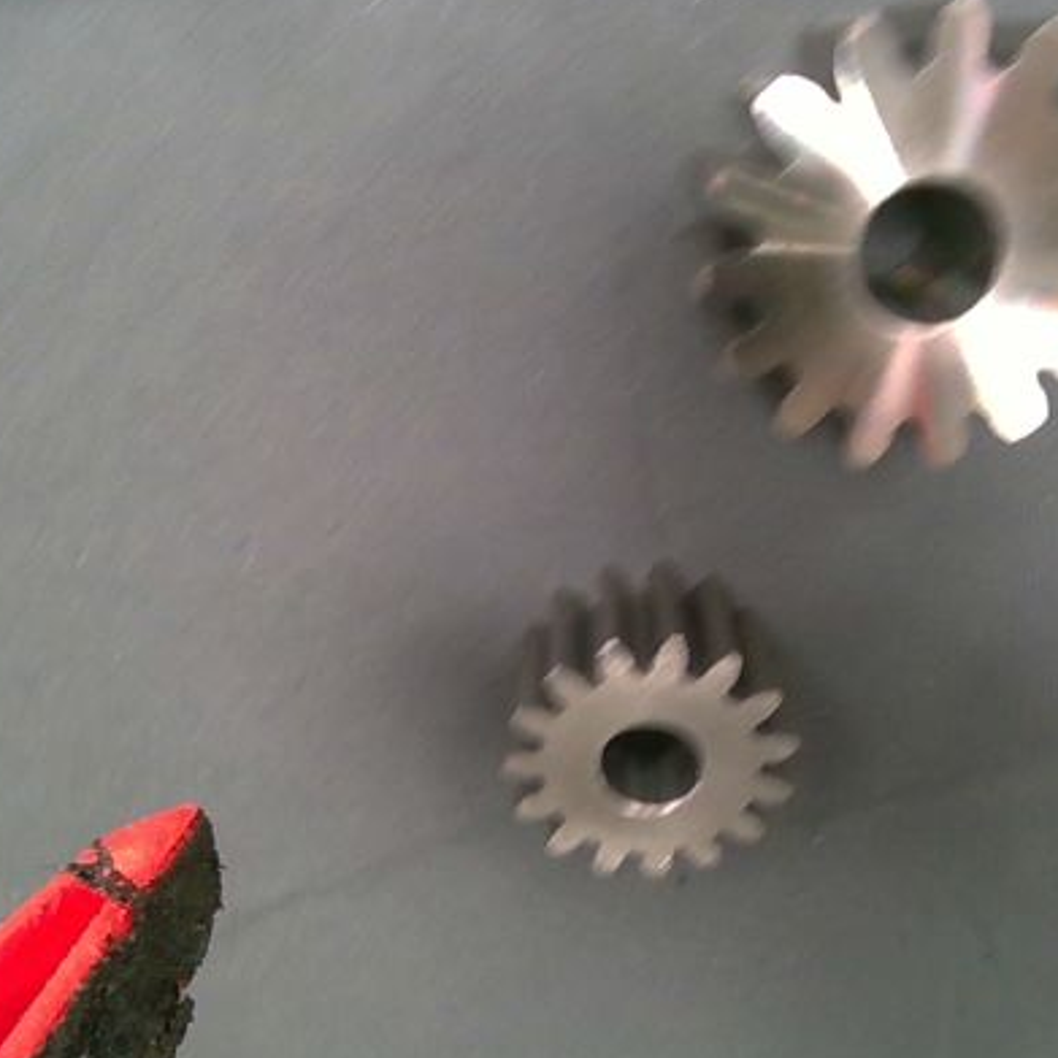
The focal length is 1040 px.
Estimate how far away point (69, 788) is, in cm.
18.6
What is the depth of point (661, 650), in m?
0.143
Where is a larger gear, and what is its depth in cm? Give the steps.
Position in the image: (932, 223)
Opposite edges: (834, 88), (1038, 374)
Span in the image = √((1038 − 834)² + (374 − 88)²) = 351 px
Physical span ≈ 4.0 cm
Depth = focal length × physical span / span in the image = 1040 × 4.0 / 351 = 11.9 cm
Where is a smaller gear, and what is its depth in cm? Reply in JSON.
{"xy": [650, 723], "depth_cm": 16.2}
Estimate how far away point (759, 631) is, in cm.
17.1
